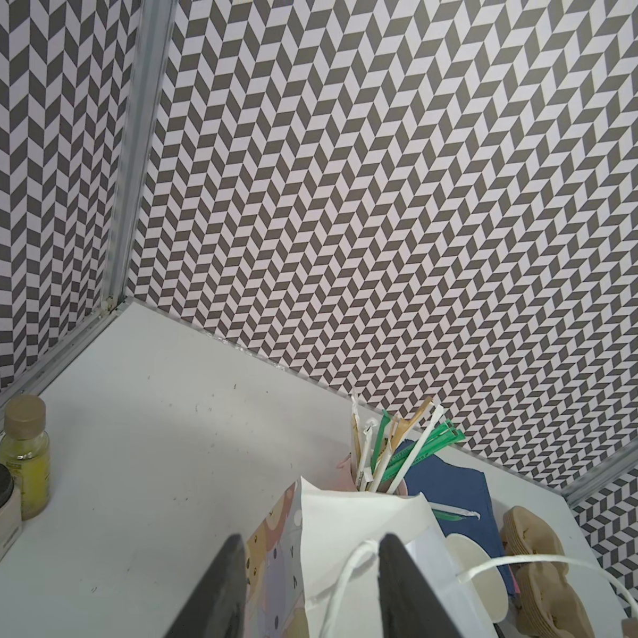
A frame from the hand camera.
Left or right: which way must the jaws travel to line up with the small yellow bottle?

left

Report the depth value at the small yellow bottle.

319 millimeters

